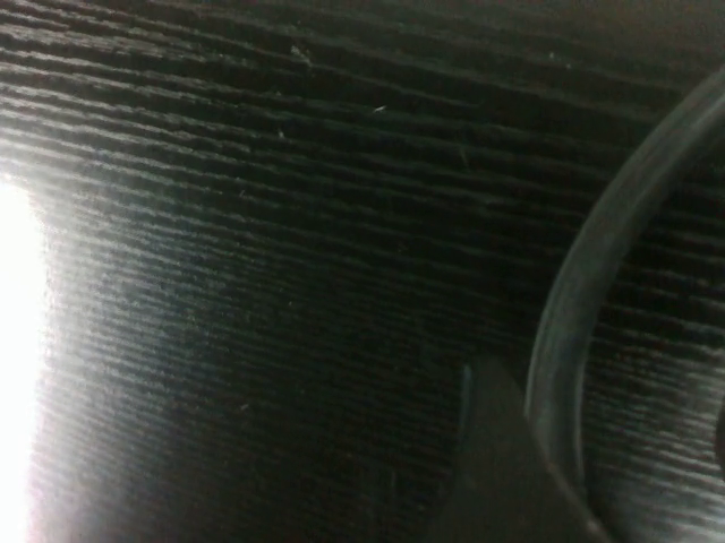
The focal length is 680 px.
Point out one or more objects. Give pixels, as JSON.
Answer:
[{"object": "thin headband", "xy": [589, 284]}]

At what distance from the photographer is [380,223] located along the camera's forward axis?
0.15m
